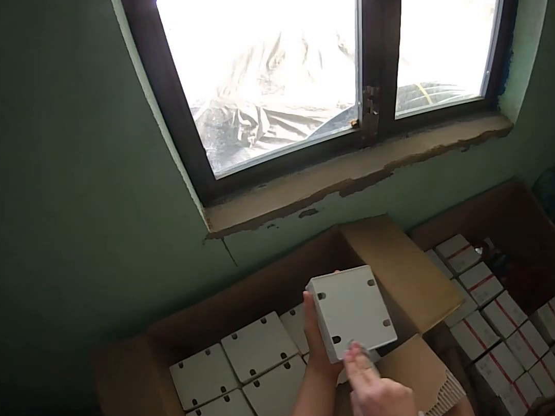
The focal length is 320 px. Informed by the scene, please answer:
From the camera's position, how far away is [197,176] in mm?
558

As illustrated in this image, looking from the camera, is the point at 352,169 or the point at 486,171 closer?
the point at 352,169

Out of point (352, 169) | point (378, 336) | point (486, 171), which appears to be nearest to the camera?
point (378, 336)

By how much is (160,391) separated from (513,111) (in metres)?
1.105

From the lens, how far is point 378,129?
65.5 cm

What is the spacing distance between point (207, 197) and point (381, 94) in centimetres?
40.5

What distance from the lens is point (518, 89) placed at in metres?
0.635

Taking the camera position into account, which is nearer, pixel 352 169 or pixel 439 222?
pixel 352 169

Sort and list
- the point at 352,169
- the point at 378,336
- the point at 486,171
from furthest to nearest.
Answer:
the point at 486,171 > the point at 352,169 > the point at 378,336

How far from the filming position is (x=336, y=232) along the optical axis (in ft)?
2.209

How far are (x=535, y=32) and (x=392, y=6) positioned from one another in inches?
17.28

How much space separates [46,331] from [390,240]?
33.50 inches

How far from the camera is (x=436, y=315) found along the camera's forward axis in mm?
506

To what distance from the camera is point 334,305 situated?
454mm

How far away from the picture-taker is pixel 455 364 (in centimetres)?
62.7

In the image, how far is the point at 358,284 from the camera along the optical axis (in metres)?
0.478

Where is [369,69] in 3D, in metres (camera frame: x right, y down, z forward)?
(0.167, -0.267, 0.545)

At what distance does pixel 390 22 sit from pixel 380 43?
0.047 meters

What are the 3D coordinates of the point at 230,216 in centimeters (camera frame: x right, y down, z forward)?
(-8.4, 1.4, 57.1)

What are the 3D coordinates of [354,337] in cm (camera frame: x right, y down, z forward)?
(11.1, 18.9, 42.7)

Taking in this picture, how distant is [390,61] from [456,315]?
0.680 meters

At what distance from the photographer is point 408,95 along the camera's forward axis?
3.802ft

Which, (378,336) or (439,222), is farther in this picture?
(439,222)
